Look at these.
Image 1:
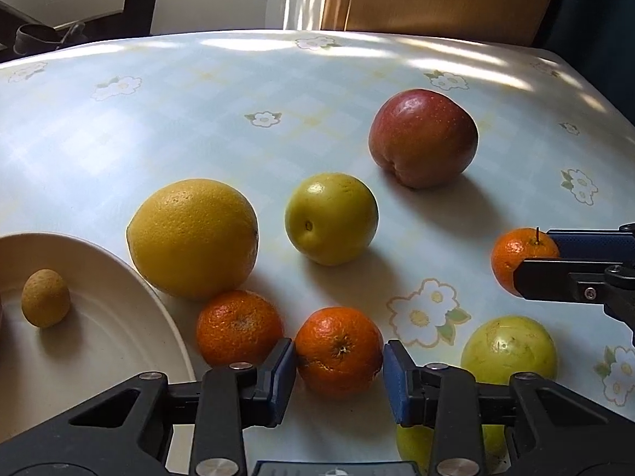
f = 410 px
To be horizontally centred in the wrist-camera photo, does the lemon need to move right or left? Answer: right
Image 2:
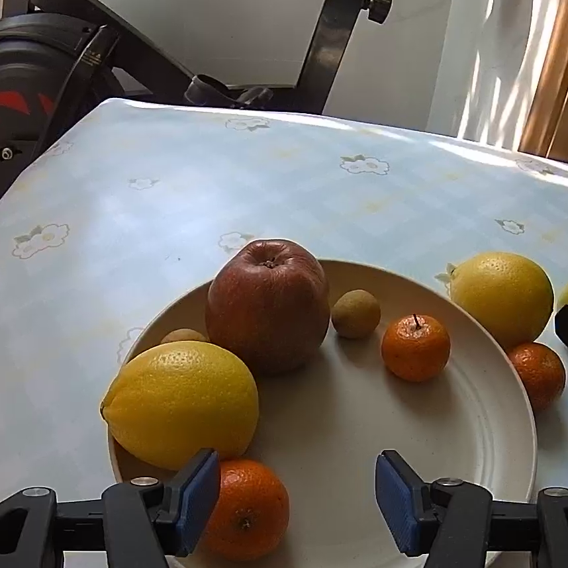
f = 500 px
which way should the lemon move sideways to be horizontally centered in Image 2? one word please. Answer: right
